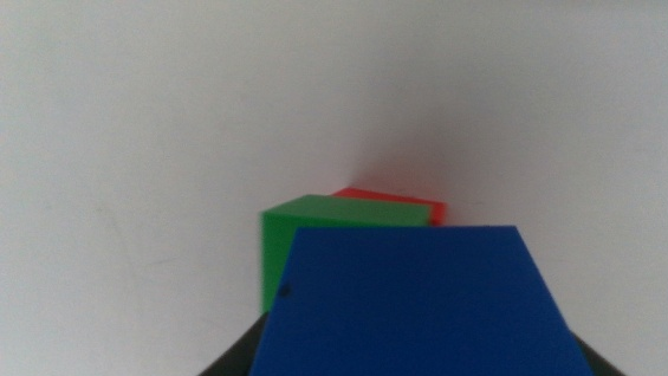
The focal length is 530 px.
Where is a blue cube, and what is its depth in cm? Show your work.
Location: (419, 337)
Edge pixels: (266, 326), (566, 326)
Size in pixels = 566 − 266 = 300 px
True size ≈ 5.2 cm
Depth = focal length × true size / size in pixels = 530 × 5.2 / 300 = 9.2 cm
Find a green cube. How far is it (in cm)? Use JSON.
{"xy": [313, 211], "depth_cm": 16.9}
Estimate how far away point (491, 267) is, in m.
0.109
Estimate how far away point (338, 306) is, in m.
0.097
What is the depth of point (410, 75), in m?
0.248
